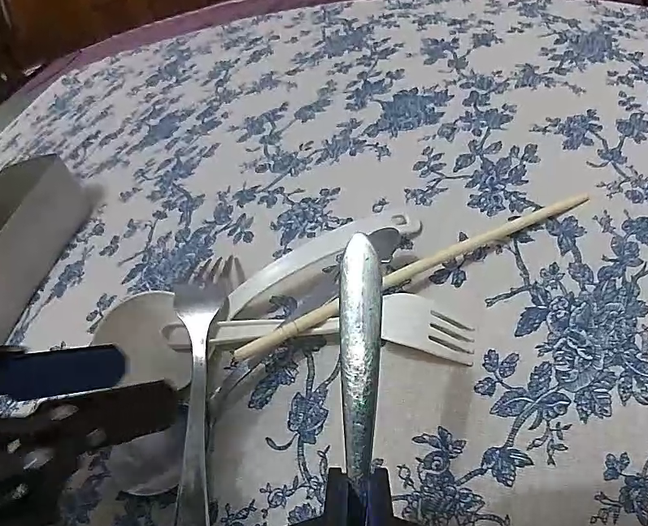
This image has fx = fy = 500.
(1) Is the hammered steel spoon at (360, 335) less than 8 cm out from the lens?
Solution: no
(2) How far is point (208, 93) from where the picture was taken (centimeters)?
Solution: roughly 46.8 cm
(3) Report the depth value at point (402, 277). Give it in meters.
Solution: roughly 0.232 m
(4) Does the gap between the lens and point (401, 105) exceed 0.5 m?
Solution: no
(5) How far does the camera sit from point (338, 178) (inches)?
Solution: roughly 12.0 in
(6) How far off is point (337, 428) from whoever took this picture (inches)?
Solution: roughly 7.5 in
